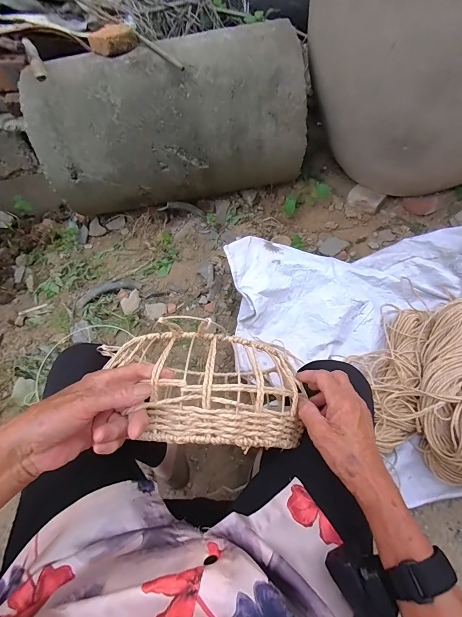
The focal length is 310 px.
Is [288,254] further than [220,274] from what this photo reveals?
No

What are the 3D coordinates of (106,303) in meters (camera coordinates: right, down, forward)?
(-0.430, -0.018, 1.074)

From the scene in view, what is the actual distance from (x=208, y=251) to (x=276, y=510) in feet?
3.23

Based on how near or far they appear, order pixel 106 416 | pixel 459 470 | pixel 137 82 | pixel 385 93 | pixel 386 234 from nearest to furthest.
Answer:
pixel 106 416
pixel 459 470
pixel 385 93
pixel 137 82
pixel 386 234

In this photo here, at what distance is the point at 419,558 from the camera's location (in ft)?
0.87

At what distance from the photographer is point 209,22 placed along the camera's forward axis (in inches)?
51.97

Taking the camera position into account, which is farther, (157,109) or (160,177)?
(160,177)

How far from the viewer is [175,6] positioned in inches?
51.22

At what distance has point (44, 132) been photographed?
0.95 m

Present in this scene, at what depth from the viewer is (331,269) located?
3.092ft

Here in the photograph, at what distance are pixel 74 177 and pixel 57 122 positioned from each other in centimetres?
15.7

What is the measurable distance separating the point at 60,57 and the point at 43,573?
1.33 m

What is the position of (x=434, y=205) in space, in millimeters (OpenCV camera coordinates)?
(773, -391, 1181)

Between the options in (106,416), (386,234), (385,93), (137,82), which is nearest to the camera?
(106,416)

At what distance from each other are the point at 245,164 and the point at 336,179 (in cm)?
46.9

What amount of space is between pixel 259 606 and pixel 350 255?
1.09 metres

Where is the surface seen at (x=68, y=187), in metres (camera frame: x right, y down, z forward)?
(-0.551, -0.409, 1.052)

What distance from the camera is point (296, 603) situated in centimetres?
30.2

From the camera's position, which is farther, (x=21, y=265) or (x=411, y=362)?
(x=21, y=265)

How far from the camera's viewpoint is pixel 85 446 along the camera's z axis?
30.2 centimetres

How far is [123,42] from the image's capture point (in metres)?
0.95

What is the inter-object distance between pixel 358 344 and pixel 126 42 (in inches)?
46.03

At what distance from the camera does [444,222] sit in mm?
1212
